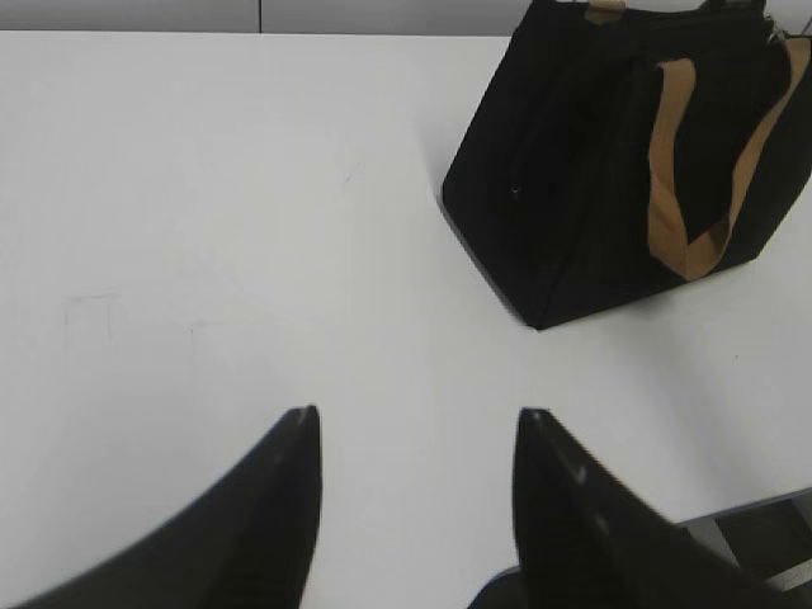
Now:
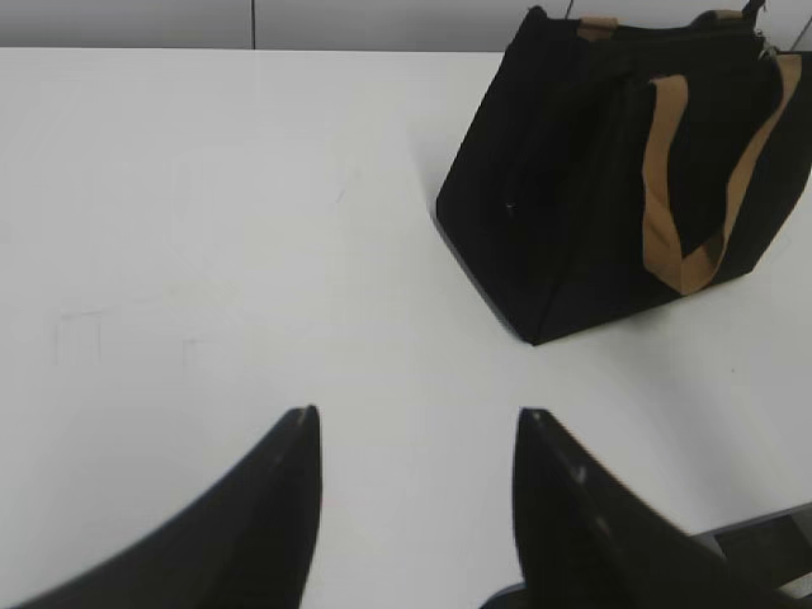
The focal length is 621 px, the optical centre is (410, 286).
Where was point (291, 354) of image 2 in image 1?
[297, 338]
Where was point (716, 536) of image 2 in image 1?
[716, 520]
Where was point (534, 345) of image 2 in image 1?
[539, 331]
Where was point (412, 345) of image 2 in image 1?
[418, 330]
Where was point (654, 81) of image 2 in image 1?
[661, 65]
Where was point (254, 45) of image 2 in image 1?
[260, 28]
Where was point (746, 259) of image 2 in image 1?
[751, 245]
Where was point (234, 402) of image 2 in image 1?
[241, 385]
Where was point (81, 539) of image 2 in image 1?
[92, 517]
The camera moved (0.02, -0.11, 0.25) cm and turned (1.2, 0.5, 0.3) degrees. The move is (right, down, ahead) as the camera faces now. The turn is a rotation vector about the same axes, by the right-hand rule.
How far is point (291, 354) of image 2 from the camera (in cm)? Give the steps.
Match in image 1: (297, 338)
Lens distortion: small
With the camera's turn undone = (297, 338) rotated by (-1.2, -0.5, -0.3) degrees = (291, 352)
Shift in y = 352 - 354 = -2 px, too small to triangulate
Depth: about 38.1 cm
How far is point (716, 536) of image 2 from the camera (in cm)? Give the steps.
Match in image 1: (716, 520)
Lens distortion: small
With the camera's turn undone = (716, 520) rotated by (-1.2, -0.5, -0.3) degrees = (713, 532)
Shift in y = 532 - 536 = -4 px, too small to triangulate
Depth: about 34.7 cm
